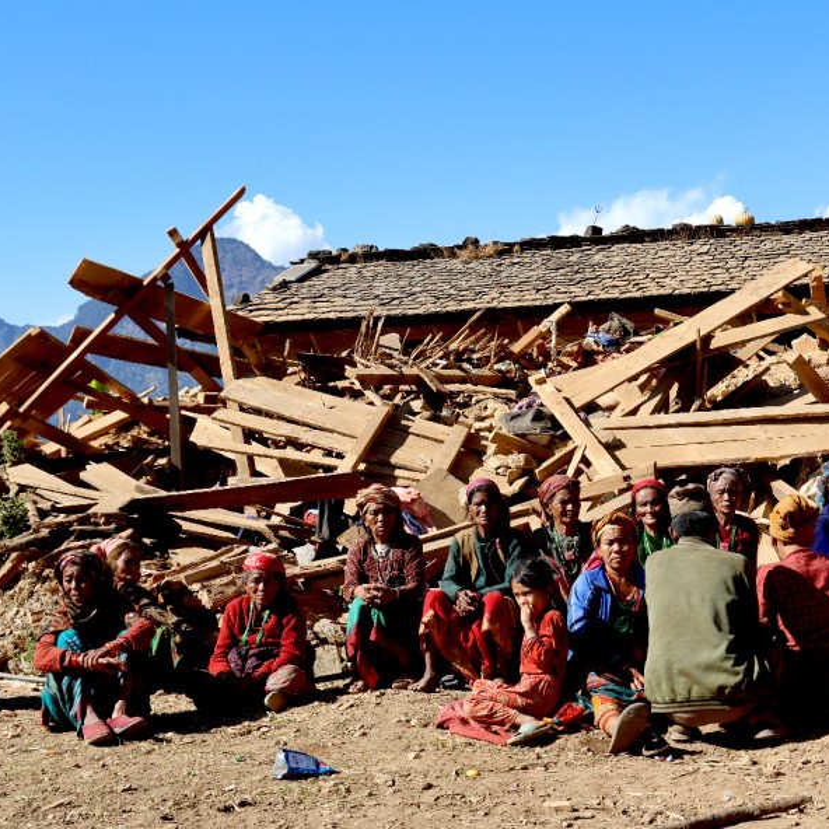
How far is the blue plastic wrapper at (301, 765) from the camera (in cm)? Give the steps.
Edge pixels: (272, 769), (337, 772)
Real size ≈ 30.6 cm
Apparent size = √((337 - 272)² + (772 - 769)²) = 65 px
Focal length ≈ 1200 px
Distance from the camera = focal length · real size / apparent size = 1200 · 30.6 / 65 = 564.9 cm
